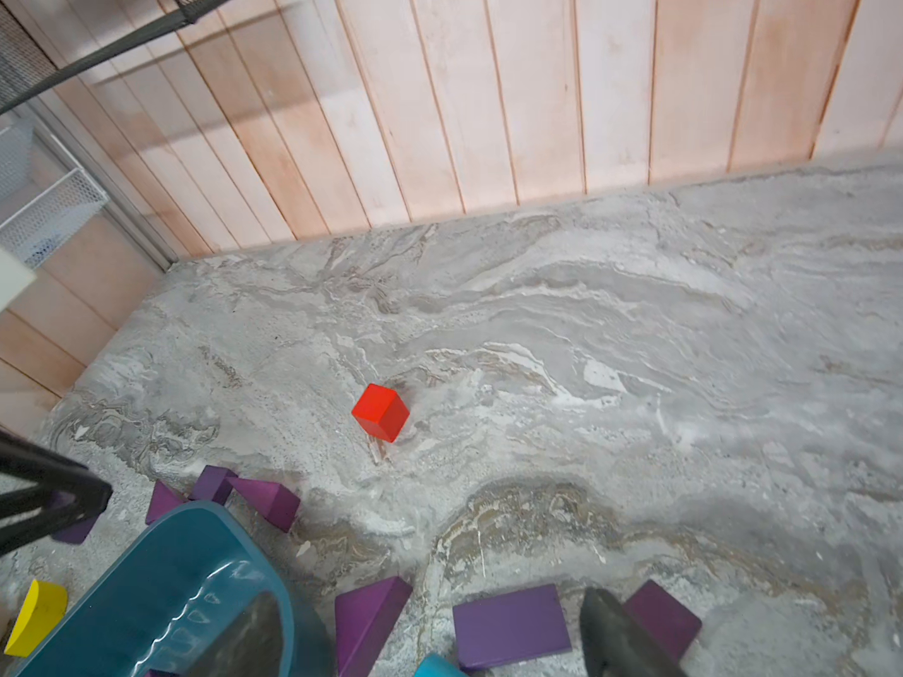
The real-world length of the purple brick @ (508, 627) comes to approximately 6 centimetres.
